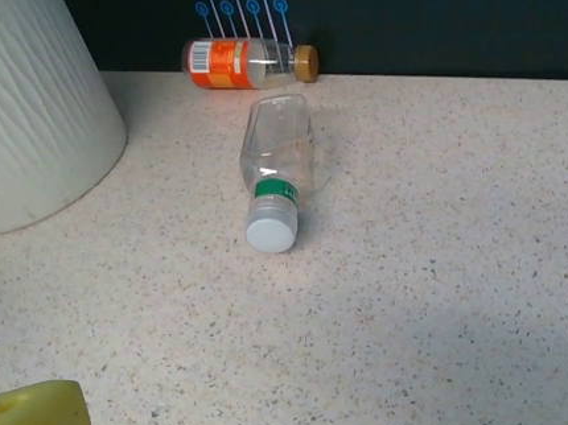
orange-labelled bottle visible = YES
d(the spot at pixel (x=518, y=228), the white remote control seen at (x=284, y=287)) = not visible
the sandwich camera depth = no sandwich visible
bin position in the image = (x=3, y=106)
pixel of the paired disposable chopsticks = no paired disposable chopsticks in view
